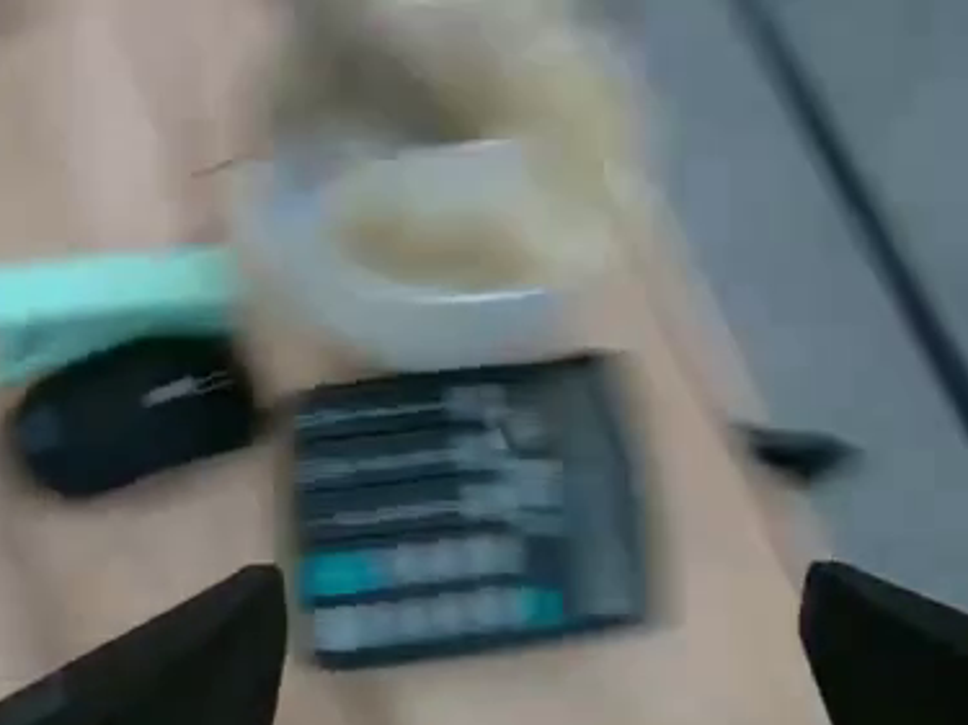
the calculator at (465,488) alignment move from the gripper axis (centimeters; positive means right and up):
-1.4, -7.3
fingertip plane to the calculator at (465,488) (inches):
8.5
